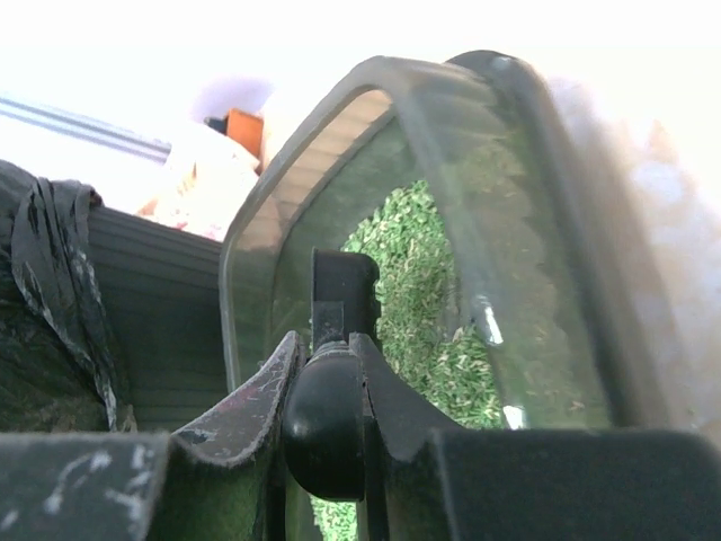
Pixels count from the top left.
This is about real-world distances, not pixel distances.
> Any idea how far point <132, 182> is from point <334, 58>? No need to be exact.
roughly 55 centimeters
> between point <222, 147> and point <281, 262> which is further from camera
Point <222, 147> lies farther out.
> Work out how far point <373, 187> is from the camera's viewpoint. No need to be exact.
I'd say 34 centimeters.
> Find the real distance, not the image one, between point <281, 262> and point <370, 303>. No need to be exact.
My estimate is 18 centimeters.
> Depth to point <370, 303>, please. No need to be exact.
The depth is 19 centimeters.
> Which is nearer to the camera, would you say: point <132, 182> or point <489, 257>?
Closer: point <489, 257>
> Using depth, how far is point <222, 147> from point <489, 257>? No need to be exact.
55 centimeters
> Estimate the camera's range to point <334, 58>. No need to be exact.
Roughly 53 centimeters.
